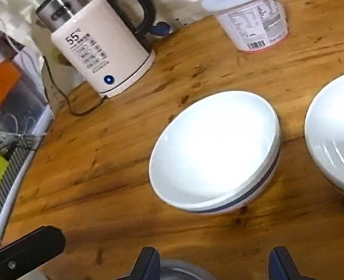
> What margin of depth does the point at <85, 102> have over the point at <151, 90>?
16 centimetres
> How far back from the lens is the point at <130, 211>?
31 centimetres
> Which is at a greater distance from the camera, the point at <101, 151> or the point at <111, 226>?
the point at <101, 151>
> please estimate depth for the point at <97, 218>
34 centimetres
